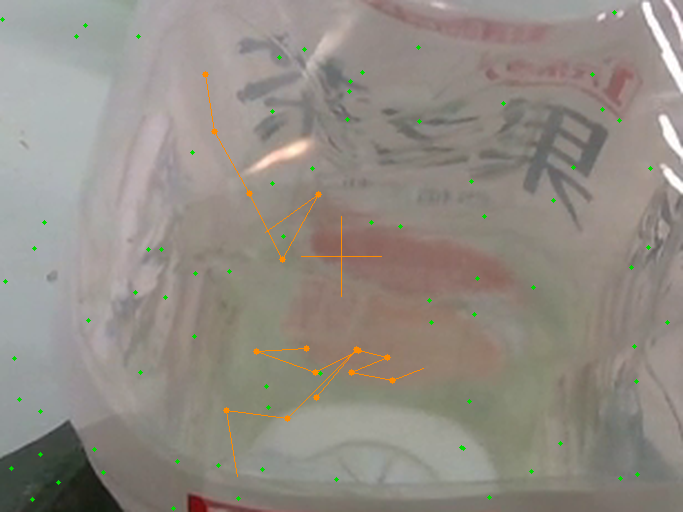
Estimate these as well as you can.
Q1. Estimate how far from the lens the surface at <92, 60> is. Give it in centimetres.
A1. 35.8 cm.

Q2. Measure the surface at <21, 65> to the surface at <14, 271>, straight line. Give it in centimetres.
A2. 8.8 cm.

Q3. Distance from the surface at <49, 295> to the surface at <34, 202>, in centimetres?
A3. 3.8 cm.

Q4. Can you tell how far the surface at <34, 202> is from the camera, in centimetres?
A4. 33.7 cm.

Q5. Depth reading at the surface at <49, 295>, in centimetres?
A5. 32.4 cm.

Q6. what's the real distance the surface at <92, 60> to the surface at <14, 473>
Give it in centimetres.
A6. 28.5 cm.

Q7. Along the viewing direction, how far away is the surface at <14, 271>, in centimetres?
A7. 32.7 cm.

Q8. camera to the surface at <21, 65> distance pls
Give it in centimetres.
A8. 35.8 cm.

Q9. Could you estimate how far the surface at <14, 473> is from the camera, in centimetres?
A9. 9.9 cm.

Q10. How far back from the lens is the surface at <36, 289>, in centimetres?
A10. 32.5 cm.

